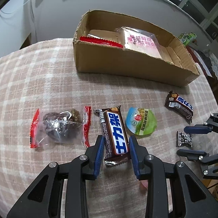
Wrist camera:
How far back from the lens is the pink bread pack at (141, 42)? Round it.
roughly 0.17m
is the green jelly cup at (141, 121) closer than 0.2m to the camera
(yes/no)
yes
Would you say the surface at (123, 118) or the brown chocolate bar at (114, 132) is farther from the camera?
the surface at (123, 118)
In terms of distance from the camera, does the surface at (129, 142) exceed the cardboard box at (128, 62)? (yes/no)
no
